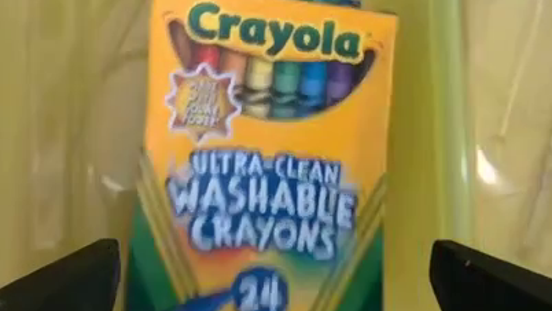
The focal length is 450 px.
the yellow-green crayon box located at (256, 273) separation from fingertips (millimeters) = 15
